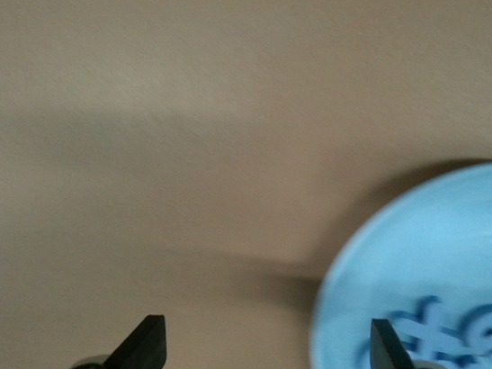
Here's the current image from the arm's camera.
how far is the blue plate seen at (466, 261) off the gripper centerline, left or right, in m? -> right by 0.107 m
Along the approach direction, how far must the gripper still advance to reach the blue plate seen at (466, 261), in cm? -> 2.9 cm
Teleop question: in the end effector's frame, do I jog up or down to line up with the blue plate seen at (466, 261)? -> up
